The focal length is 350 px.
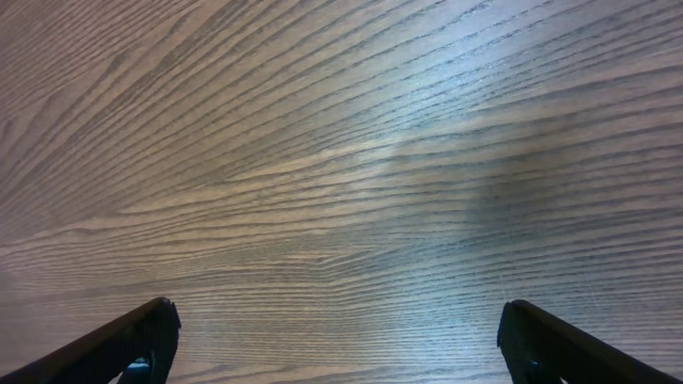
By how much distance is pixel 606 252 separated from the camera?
18.5cm

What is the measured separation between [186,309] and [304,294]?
0.132 m

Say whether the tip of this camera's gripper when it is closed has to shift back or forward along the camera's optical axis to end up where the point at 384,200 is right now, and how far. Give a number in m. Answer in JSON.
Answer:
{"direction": "forward", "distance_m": 0.129}

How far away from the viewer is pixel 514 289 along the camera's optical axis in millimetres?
207

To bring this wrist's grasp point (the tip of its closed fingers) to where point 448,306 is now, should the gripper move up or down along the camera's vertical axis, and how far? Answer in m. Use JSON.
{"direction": "down", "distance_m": 0.041}

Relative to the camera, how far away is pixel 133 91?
28.1 centimetres

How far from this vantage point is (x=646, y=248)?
0.583ft

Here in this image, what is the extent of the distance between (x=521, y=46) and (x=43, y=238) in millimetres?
488

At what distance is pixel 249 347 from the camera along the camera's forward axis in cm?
30.3

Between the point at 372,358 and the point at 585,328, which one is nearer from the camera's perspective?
the point at 585,328

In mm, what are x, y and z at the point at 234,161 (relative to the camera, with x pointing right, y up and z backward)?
(-78, 22, -261)

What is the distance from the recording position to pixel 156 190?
0.298m

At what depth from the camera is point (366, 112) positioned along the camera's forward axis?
215 millimetres

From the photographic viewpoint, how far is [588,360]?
0.063m

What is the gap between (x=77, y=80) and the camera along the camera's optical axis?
30.2 centimetres

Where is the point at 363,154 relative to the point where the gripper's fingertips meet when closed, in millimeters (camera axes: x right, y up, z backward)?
(16, 58, -127)

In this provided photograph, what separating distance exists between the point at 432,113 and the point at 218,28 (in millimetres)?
158

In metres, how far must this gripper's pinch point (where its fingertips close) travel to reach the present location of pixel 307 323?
0.192

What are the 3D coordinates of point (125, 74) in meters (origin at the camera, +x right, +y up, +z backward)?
(-0.174, 0.095, -0.280)

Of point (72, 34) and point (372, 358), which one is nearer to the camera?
point (372, 358)

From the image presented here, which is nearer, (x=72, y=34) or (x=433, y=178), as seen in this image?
(x=433, y=178)

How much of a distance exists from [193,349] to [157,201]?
5.85 inches

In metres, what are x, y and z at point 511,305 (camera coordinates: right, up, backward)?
(0.046, -0.030, -0.091)

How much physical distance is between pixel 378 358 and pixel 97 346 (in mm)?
226

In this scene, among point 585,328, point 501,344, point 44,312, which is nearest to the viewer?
point 501,344

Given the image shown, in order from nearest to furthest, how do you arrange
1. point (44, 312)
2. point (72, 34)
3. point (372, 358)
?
point (372, 358)
point (72, 34)
point (44, 312)

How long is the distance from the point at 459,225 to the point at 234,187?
0.543 feet
